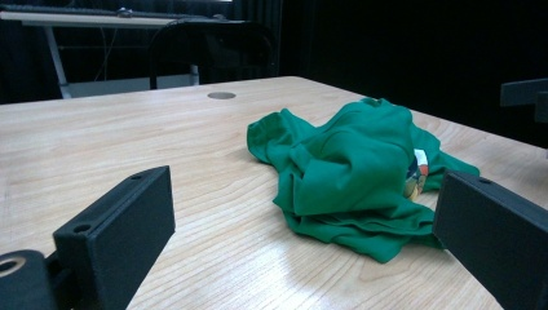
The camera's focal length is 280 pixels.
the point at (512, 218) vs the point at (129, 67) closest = the point at (512, 218)
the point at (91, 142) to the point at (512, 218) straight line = 0.346 meters
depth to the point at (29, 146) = 0.284 meters
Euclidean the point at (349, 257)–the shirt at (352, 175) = 0.055 meters
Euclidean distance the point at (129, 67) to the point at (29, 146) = 1.853 meters
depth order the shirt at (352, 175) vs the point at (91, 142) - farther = the point at (91, 142)
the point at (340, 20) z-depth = 0.777 meters
